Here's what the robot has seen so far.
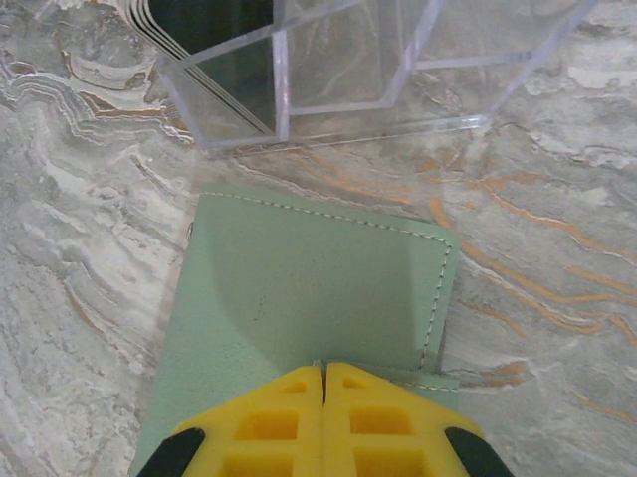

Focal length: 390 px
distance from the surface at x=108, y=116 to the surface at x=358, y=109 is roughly 0.10 m
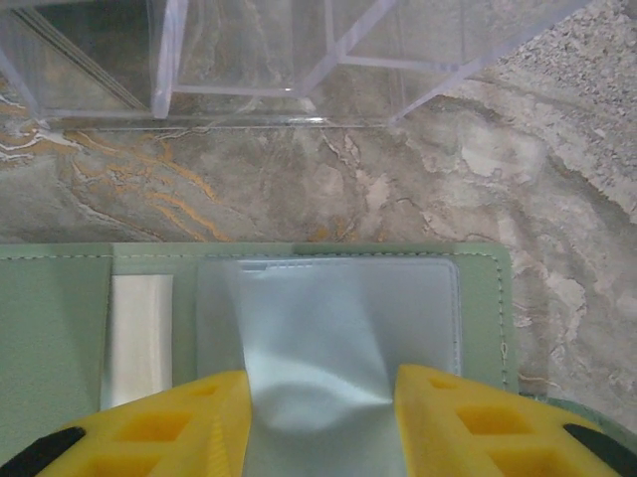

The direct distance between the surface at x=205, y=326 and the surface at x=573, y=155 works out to 0.11 m.
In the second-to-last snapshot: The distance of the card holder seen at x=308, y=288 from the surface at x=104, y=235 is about 0.09 m.
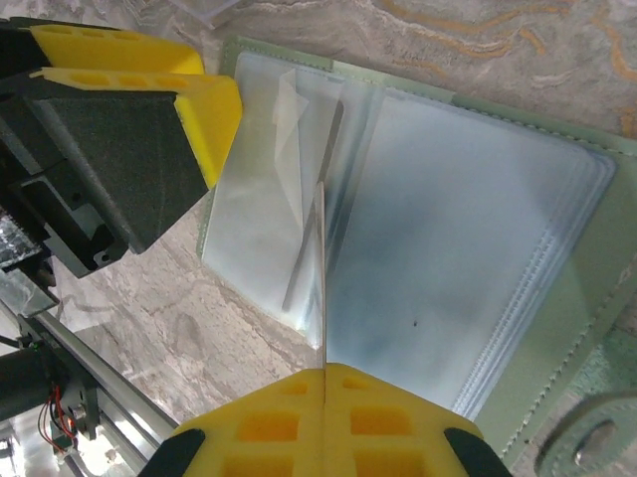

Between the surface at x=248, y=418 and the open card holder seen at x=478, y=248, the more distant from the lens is the open card holder seen at x=478, y=248.
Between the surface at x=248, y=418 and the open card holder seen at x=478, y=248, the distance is 0.08 m.
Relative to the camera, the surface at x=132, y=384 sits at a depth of 0.30 m.
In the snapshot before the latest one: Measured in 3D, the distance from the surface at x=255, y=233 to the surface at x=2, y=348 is 0.07 m.
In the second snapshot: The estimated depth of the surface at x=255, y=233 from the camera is 0.10 m.
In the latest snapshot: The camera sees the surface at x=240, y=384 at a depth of 0.21 m.
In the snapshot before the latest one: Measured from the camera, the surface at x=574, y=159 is 0.11 m away.
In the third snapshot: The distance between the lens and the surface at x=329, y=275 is 0.15 m.
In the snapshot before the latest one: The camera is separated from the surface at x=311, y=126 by 0.11 m.
